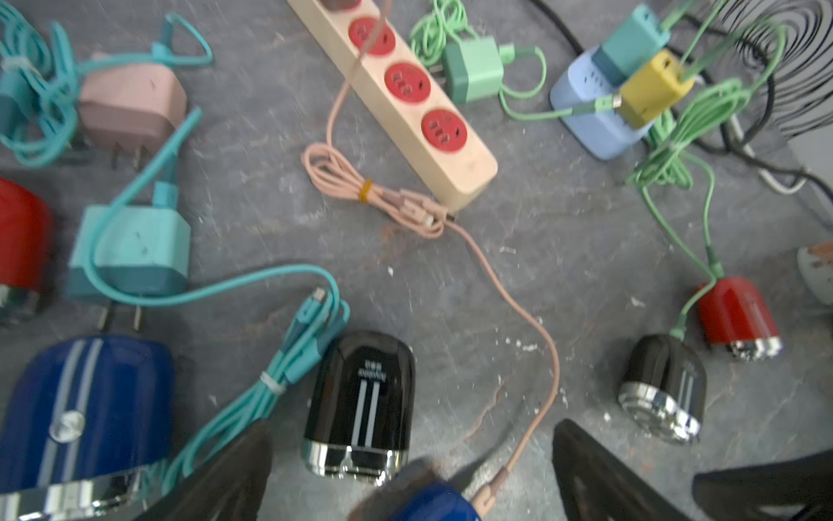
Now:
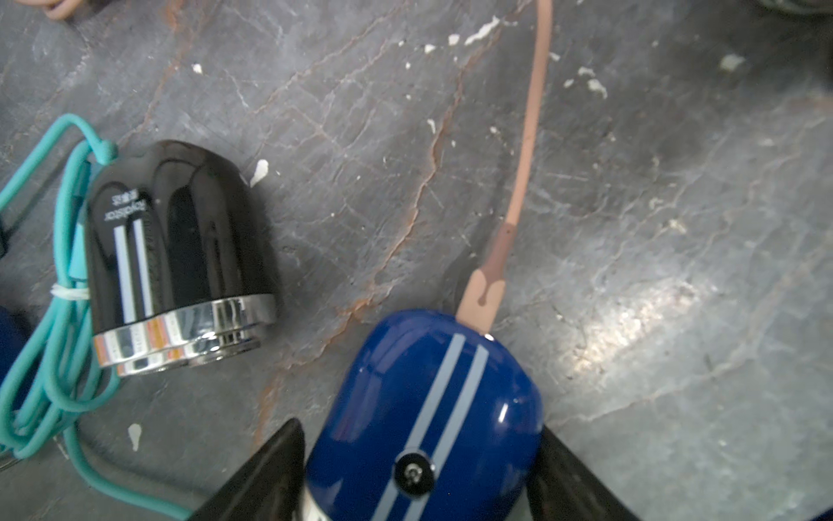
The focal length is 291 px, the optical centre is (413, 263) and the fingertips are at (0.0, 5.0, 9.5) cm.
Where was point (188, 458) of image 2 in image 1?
out of view
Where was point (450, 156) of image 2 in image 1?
[503, 400]
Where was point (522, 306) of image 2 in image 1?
[515, 499]
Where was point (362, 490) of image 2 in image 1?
out of view
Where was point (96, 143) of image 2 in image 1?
[338, 300]
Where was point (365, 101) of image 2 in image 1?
[473, 348]
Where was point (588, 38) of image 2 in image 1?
[566, 376]
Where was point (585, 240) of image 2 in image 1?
[547, 474]
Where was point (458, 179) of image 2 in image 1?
[503, 414]
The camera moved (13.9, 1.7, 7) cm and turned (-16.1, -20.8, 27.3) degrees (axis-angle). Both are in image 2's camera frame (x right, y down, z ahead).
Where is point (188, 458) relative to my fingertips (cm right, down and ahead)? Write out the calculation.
In image 1: out of view, so can't triangulate
Depth by eye ≈ 11.9 cm
Right of the camera ≈ -9.2 cm
Down from the camera ≈ 7.5 cm
From the fingertips = (right, down, depth) - fingertips = (-9.2, 7.5, 11.9) - (0.0, 5.0, 9.5) = (-9.2, 2.5, 2.4) cm
Would closing now pinch that exact spot? no
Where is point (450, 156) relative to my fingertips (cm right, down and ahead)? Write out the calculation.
In image 1: (503, 400)
Lens distortion: small
Without the rotation = (503, 400) rotated by (16.1, 20.8, -27.3) degrees = (671, 241)
Disparity in x = 671 - 450 = 221 px
Pixels from centre = 671 - 413 = 258 px
Depth = (focal length * move right - pixels from centre * move ahead) / disparity = (291 * 13.9 - 258 * 7) / 221 = (4044.9 - 1806) / 221 = 2238.9 / 221 = 10.1 cm
Right of the camera ≈ 1.3 cm
Down from the camera ≈ -3.5 cm
From the fingertips = (right, down, depth) - fingertips = (1.3, -3.5, 10.1) - (0.0, 5.0, 9.5) = (1.3, -8.5, 0.6) cm
Would closing now pinch that exact spot? no
